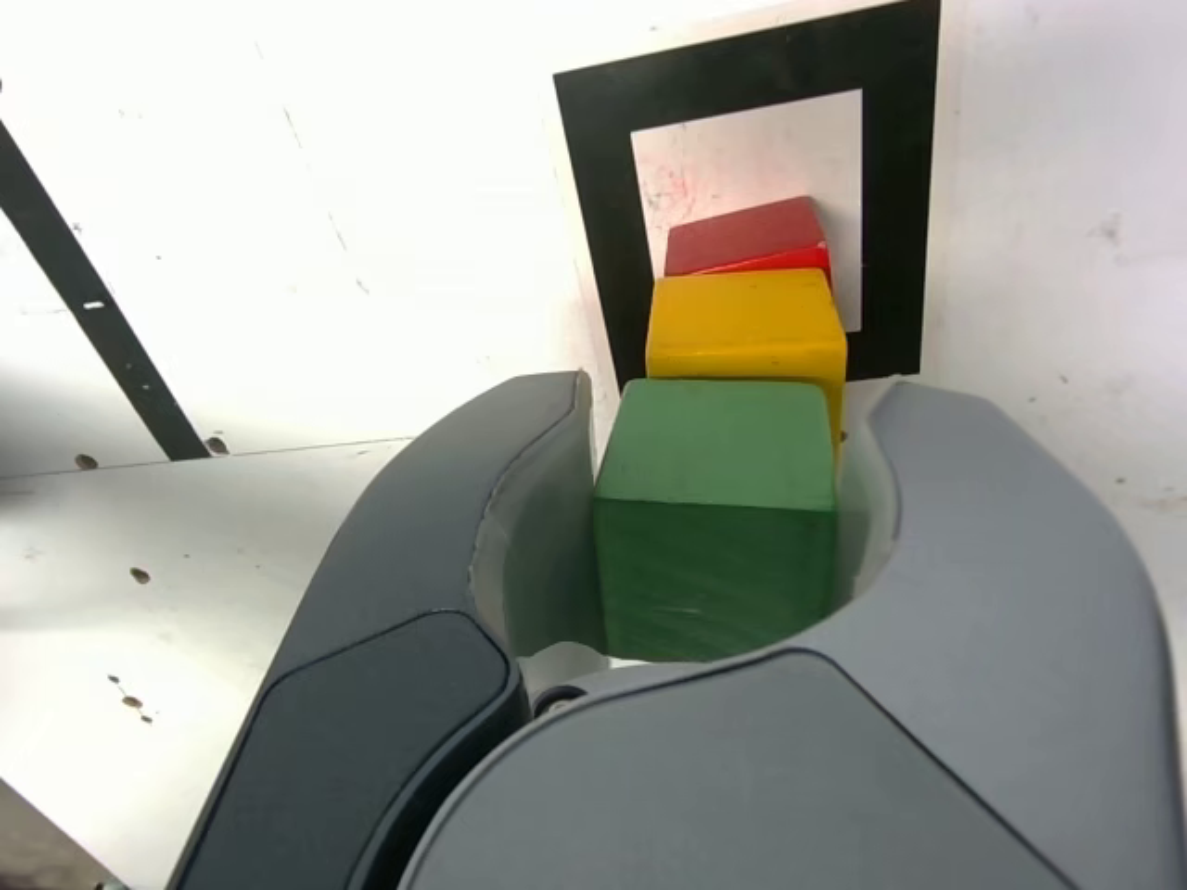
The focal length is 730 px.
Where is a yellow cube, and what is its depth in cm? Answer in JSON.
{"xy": [735, 325], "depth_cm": 15.4}
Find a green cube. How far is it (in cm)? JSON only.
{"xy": [714, 495], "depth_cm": 11.5}
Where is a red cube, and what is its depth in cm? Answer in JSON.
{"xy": [772, 236], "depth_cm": 18.5}
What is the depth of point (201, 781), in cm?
45.6
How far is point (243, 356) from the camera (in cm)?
26.0
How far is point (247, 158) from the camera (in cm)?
21.8
